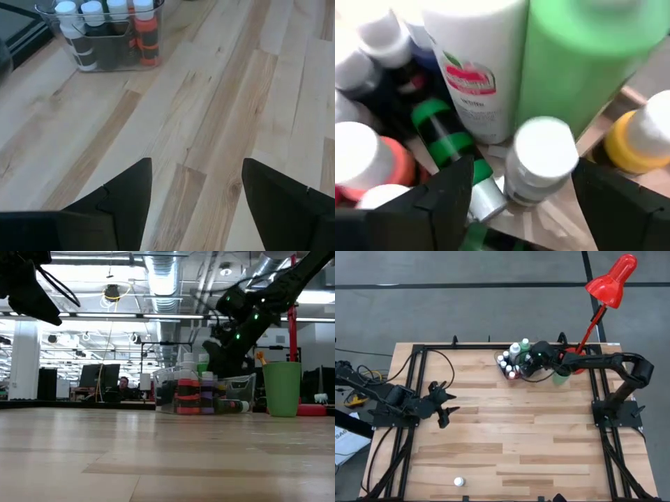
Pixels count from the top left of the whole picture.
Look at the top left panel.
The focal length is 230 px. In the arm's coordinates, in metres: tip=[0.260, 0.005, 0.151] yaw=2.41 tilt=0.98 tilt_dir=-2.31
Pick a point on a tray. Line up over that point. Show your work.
Tray: at (108, 56)
Going straight down, the gripper lands at: (191, 234)
Gap right in the image ~ -0.123 m
Gap up in the image ~ 0.245 m
Image right, in the arm's axes = (cos(yaw), sin(yaw)) = (cos(2.41), sin(2.41)) = (-0.744, 0.668)
Image up, in the arm's axes = (-sin(yaw), cos(yaw)) = (-0.668, -0.744)
Move = gap right * image right + gap up * image up = -0.123 * (-0.744, 0.668) + 0.245 * (-0.668, -0.744) = (-0.072, -0.264) m
Target = tip + move = (0.260, 0.005) + (-0.072, -0.264) = (0.188, -0.259) m
Length of the move = sqrt((-0.072)**2 + (-0.264)**2) = 0.274 m
Lined up before moving (within 0.02 m)? 0.274 >= 0.02, so no
